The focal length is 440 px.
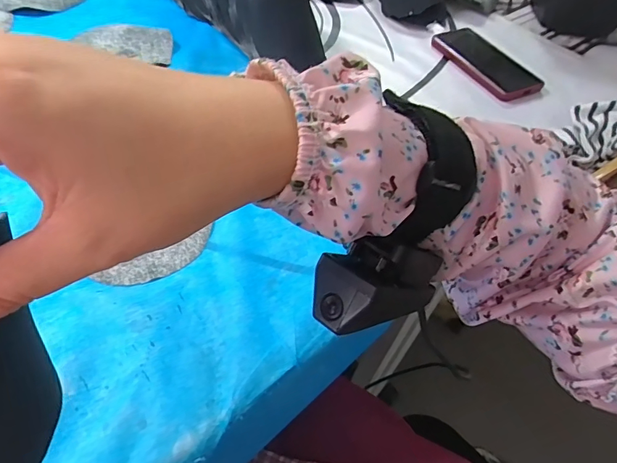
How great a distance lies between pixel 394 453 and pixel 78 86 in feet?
1.514

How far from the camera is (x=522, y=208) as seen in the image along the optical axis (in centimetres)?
20.0

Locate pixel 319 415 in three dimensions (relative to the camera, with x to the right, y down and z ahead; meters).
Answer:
(0.012, 0.199, 0.476)

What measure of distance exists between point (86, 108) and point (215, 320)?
0.273m

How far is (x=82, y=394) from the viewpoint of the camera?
318 millimetres

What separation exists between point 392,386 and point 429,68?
0.734 metres

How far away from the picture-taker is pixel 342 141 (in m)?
0.149

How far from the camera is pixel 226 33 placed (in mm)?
617

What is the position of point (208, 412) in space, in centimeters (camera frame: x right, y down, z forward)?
(-7.3, 13.2, 31.9)

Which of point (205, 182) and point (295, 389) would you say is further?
point (295, 389)

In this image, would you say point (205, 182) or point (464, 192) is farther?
point (464, 192)

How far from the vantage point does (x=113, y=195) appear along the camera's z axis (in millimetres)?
121

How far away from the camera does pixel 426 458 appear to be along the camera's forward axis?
463 millimetres

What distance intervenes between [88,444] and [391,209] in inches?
10.58

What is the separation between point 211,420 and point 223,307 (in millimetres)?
90

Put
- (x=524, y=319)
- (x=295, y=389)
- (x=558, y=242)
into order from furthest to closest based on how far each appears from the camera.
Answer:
(x=295, y=389) → (x=524, y=319) → (x=558, y=242)

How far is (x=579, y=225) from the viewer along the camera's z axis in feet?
0.715

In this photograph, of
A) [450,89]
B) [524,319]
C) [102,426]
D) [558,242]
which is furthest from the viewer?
[450,89]

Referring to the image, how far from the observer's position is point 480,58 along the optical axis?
649mm

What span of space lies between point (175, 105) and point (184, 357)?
10.14 inches

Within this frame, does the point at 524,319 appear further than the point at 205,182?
Yes

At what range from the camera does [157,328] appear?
347mm

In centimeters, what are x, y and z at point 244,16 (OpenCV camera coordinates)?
(-8.3, -27.9, 56.7)
